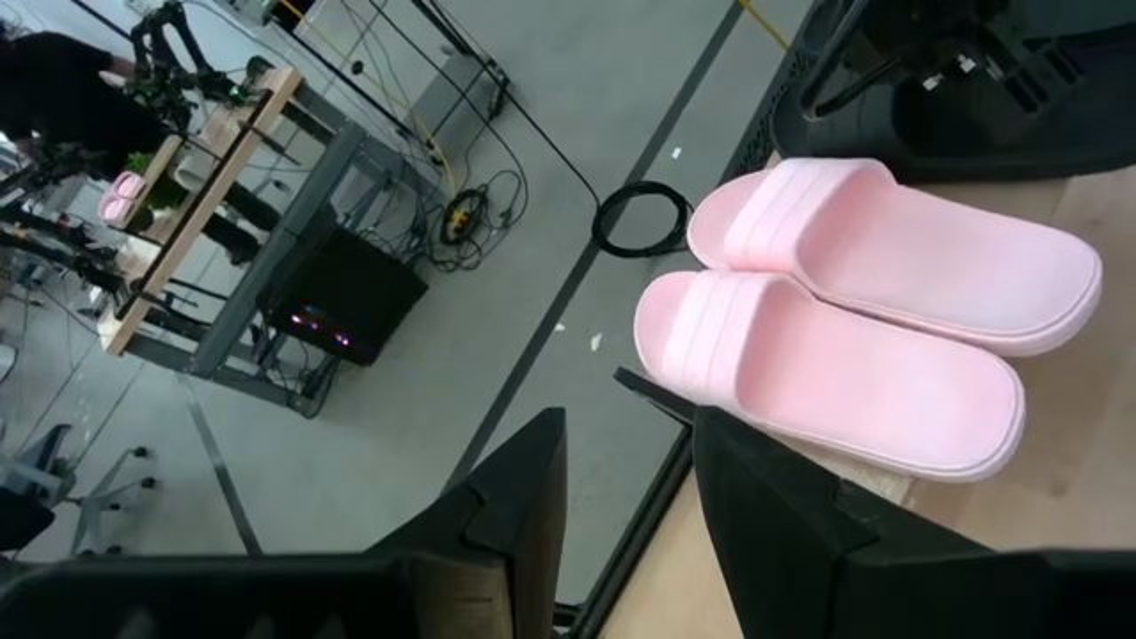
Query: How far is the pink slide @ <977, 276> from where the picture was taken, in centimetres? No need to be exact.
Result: Close to 32 cm.
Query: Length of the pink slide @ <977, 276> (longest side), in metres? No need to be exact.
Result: It's about 0.24 m long.
